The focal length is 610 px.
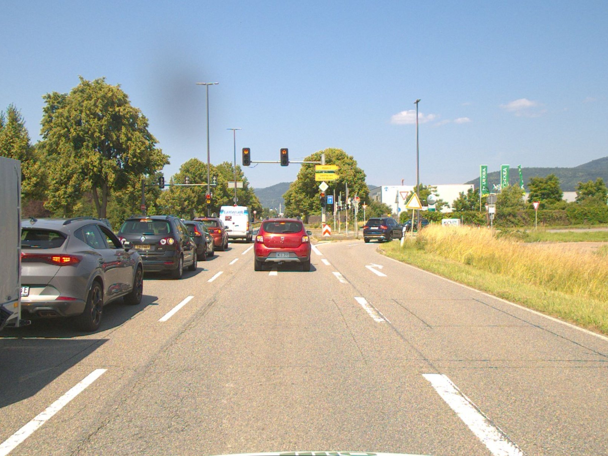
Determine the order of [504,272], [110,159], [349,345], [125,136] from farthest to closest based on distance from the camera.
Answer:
[110,159] → [125,136] → [504,272] → [349,345]

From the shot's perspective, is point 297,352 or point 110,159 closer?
point 297,352

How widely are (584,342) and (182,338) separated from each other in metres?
5.19

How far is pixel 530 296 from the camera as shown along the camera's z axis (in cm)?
1191

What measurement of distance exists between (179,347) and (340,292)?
20.1ft

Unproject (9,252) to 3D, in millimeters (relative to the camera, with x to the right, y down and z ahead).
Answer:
(-2892, 234, 5982)

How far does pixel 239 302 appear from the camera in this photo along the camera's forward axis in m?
11.4

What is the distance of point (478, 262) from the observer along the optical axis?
853 inches

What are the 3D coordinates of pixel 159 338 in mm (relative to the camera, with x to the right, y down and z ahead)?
(-1854, 1354, 7846)

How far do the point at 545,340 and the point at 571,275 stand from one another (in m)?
8.25

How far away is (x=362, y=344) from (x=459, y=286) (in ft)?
23.6

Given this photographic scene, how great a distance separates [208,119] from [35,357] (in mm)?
45314

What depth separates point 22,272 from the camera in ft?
20.7

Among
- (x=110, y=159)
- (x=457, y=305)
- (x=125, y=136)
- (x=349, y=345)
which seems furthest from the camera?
(x=110, y=159)

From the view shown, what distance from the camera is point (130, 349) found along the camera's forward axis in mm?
7201

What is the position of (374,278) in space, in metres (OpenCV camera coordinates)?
(1.88, 1.27, 16.32)

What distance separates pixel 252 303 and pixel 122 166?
219ft

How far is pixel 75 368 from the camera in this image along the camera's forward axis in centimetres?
622

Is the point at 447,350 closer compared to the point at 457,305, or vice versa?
the point at 447,350

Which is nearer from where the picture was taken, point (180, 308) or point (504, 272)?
point (180, 308)

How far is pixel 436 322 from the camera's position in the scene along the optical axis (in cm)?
935

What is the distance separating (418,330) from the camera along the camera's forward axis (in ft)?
28.1

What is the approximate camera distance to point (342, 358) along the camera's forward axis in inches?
272
